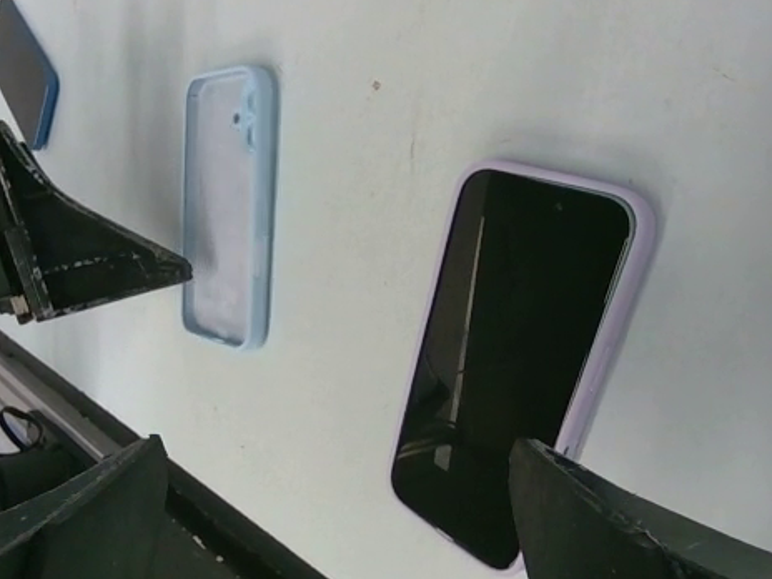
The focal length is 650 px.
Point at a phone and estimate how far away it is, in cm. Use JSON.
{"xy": [548, 250], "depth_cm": 22.2}
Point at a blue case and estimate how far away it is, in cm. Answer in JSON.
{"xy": [230, 113], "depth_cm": 36.3}
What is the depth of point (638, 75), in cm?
20.5
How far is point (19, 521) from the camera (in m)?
0.094
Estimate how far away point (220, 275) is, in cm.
38.8
